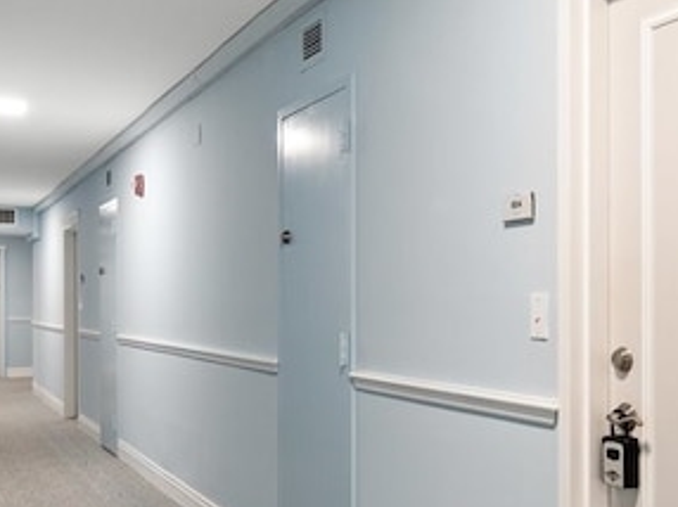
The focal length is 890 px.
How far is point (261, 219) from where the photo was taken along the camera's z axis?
4.46 metres

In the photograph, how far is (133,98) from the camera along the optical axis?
6067mm

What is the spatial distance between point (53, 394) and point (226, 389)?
682cm

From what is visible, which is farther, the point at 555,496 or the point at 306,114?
the point at 306,114

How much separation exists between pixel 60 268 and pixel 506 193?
907 cm

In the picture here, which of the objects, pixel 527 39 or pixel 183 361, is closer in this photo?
pixel 527 39

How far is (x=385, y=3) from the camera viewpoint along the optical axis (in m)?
3.18

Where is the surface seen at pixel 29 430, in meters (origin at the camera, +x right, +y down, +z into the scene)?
(-2.98, 1.75, 9.05)

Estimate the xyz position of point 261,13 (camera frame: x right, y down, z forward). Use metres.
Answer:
(-0.33, -1.08, 4.23)

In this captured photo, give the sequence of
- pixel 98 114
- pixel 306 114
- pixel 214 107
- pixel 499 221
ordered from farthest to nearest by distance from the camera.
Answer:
pixel 98 114, pixel 214 107, pixel 306 114, pixel 499 221

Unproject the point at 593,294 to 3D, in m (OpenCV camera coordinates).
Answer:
(0.62, 0.10, 2.10)

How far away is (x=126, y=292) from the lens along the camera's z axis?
7256 mm

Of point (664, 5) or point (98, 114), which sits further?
point (98, 114)

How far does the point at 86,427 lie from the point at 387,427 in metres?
6.68

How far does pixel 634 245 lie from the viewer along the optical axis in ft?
6.80

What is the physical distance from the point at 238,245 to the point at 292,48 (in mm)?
1176

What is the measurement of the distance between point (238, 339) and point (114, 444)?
3.29 meters

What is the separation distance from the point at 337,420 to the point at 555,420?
1415 millimetres

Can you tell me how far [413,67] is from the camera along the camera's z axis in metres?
2.94

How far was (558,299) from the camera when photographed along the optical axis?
218cm

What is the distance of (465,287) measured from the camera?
262 cm

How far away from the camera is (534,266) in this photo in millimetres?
2291

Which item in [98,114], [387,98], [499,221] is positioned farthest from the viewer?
[98,114]
